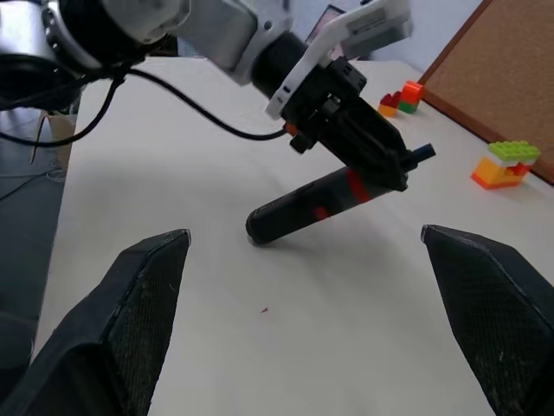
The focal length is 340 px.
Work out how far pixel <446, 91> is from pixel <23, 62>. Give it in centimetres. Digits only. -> 68.7
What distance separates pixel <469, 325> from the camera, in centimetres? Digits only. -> 7.9
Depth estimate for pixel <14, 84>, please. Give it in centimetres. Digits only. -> 24.5
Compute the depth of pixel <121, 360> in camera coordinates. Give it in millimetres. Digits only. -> 60
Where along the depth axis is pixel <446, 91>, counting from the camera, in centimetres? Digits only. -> 67.3
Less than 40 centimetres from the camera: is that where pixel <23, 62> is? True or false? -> True
